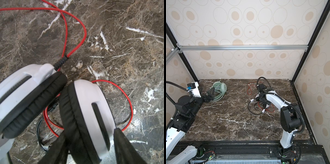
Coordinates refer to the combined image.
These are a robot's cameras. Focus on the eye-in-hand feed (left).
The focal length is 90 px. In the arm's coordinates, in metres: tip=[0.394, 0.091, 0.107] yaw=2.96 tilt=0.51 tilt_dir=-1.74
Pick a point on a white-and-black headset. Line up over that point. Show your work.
White-and-black headset: at (18, 92)
Where the gripper would land: (91, 133)
Error right in the picture ≈ -0.072 m
Error up in the picture ≈ 0.041 m
Picture right, in the arm's axes = (cos(yaw), sin(yaw)) = (cos(2.96), sin(2.96)) = (-0.984, 0.181)
Picture up, in the arm's axes = (-sin(yaw), cos(yaw)) = (-0.181, -0.984)
Move = error right × picture right + error up × picture up = -0.072 × (-0.984, 0.181) + 0.041 × (-0.181, -0.984) = (0.063, -0.053) m
Target = tip + move = (0.394, 0.091) + (0.063, -0.053) = (0.457, 0.038) m
Length of the move = √(0.063² + (-0.053)²) = 0.082 m
Already lined up (within 0.02 m)? 0.082 ≥ 0.02, so no
